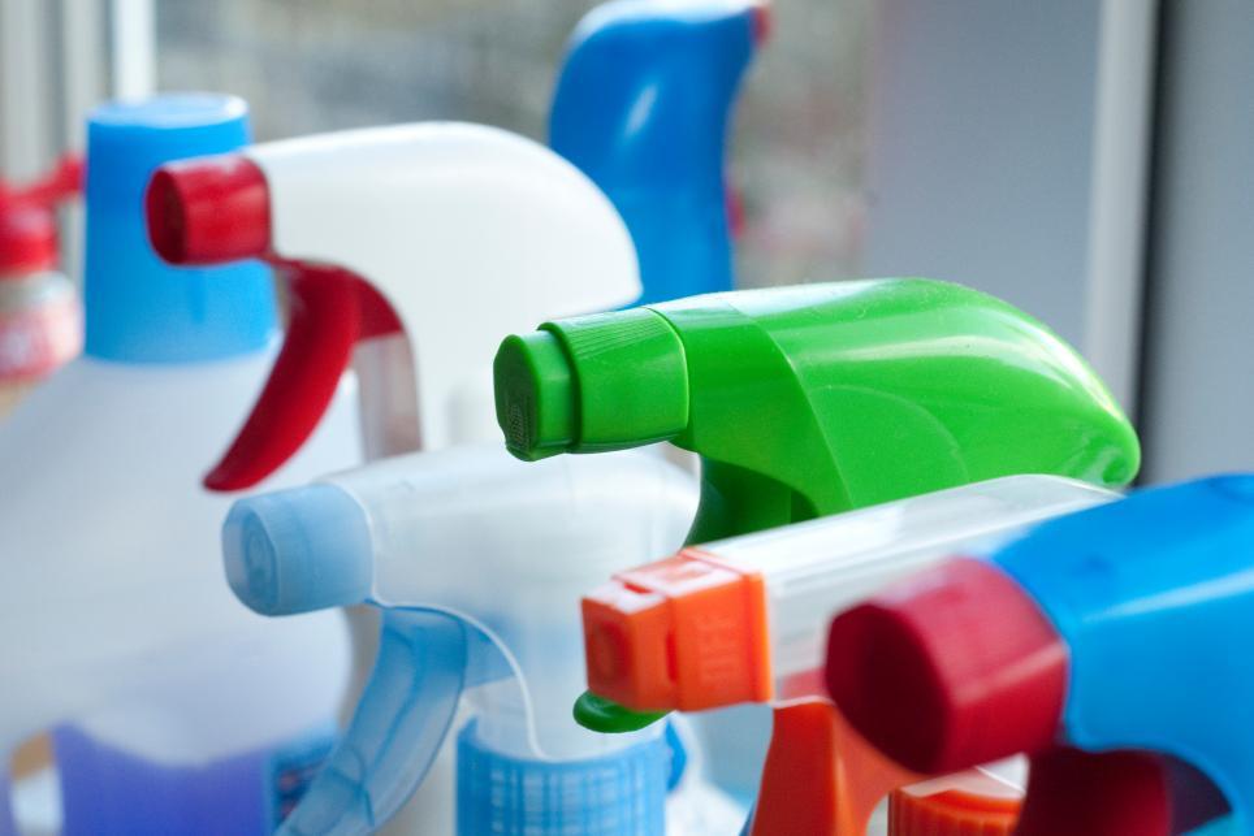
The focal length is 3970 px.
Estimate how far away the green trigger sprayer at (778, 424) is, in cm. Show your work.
Edges: (506, 444), (1090, 367)
Physical size ≈ 9.3 cm
Size in pixels = √((1090 - 506)² + (444 - 367)²) = 589 px
Depth = focal length × physical size / size in pixels = 3970 × 9.3 / 589 = 62.7 cm
